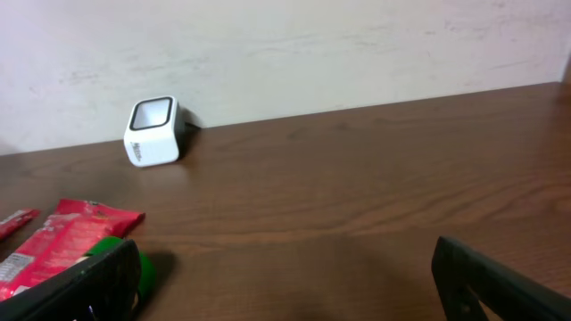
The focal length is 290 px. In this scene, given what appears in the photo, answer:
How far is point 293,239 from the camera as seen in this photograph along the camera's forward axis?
319mm

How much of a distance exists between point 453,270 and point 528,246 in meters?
0.260

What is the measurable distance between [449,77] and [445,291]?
1.945 feet

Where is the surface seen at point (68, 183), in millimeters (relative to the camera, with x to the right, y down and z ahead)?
(-378, 42, 505)

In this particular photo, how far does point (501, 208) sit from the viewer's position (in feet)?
1.029

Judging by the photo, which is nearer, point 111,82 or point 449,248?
point 449,248

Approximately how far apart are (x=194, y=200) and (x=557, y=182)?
45.1 cm

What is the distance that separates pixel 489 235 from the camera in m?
0.285

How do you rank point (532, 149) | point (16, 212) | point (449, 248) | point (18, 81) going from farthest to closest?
point (18, 81), point (16, 212), point (532, 149), point (449, 248)

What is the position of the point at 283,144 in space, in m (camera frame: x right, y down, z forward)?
(0.001, -0.025, 0.507)

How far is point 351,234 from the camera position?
31.4 centimetres

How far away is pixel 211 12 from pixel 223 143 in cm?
23.2

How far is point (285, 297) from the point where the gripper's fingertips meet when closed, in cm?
19.0

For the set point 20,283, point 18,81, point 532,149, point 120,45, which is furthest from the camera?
point 18,81

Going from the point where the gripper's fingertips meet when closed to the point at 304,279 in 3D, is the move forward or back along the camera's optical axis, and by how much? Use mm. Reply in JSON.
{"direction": "forward", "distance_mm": 179}

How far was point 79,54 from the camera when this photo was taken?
0.542 meters

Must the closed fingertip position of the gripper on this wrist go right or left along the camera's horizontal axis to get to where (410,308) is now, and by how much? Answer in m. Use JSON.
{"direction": "right", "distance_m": 0.106}

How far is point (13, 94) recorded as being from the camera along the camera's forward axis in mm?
583

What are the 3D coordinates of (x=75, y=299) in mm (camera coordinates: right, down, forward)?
(-47, 31, 64)

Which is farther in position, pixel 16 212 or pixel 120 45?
pixel 120 45

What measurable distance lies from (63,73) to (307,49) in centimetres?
47.7

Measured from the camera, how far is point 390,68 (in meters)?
0.561

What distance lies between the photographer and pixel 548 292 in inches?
2.44

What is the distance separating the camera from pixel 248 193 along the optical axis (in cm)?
40.4

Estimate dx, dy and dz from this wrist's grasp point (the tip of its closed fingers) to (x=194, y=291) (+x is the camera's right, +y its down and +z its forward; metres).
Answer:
(-0.086, 0.094, 0.186)

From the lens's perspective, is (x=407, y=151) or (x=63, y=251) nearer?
(x=63, y=251)

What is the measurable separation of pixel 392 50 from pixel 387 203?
0.336 metres
